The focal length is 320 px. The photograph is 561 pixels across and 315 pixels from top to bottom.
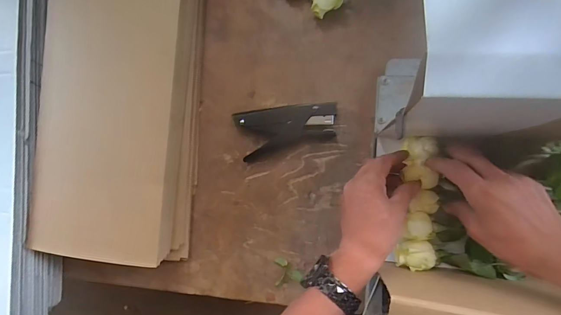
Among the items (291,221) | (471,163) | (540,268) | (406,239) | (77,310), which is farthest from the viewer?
(77,310)

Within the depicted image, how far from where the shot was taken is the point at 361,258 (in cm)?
33.3

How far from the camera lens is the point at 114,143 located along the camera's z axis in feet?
1.507

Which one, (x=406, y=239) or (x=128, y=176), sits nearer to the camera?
(x=406, y=239)

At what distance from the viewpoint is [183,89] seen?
0.475 m

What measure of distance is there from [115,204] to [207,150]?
0.500 ft

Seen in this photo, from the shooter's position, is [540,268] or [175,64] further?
[175,64]

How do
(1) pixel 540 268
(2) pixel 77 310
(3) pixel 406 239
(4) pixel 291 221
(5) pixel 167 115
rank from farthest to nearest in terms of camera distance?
(2) pixel 77 310 → (4) pixel 291 221 → (5) pixel 167 115 → (3) pixel 406 239 → (1) pixel 540 268

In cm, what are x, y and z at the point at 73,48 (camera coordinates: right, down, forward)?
(-29.8, -15.7, 45.9)

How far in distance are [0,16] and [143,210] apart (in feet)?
1.361

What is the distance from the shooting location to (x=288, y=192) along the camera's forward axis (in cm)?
48.9

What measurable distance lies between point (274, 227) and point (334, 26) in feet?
1.046

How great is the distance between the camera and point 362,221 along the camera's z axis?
348 millimetres

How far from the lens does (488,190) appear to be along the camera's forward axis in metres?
0.320

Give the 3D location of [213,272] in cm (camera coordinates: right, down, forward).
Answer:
(-10.5, 17.9, 50.0)

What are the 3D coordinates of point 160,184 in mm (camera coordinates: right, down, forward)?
(-166, 37, 440)

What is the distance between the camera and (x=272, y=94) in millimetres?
499

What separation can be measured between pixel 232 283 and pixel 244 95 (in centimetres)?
29.4

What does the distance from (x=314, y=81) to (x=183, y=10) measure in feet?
0.704

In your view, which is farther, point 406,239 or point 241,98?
point 241,98

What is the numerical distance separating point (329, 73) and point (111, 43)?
318 mm

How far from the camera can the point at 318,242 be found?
1.557 feet

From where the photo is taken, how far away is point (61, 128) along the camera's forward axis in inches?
18.50
